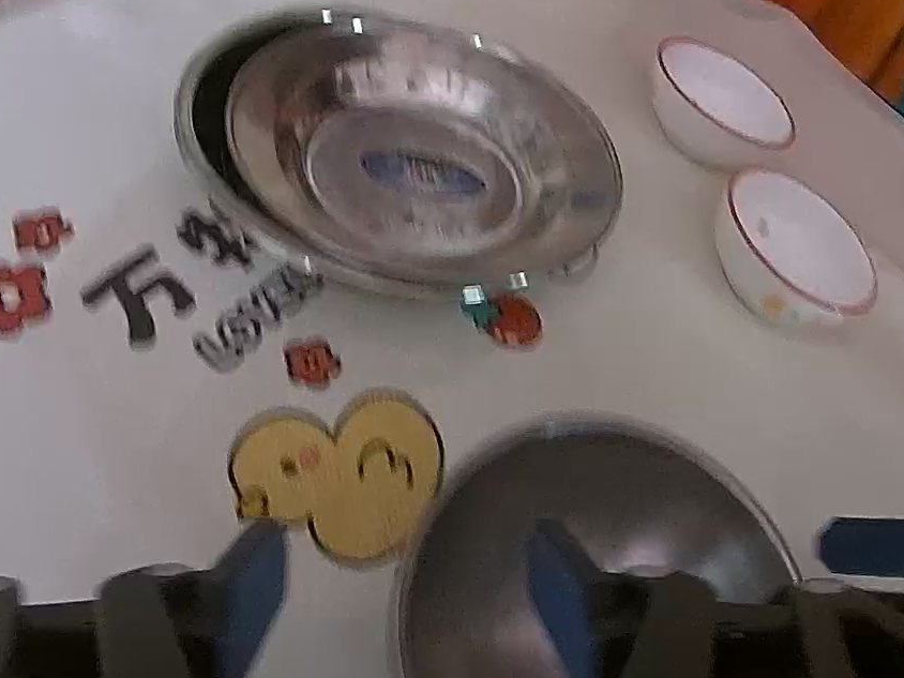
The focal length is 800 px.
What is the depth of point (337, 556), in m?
0.23
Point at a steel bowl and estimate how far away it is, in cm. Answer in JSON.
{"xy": [425, 156], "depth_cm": 32.8}
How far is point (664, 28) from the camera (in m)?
0.50
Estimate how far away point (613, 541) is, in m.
0.20
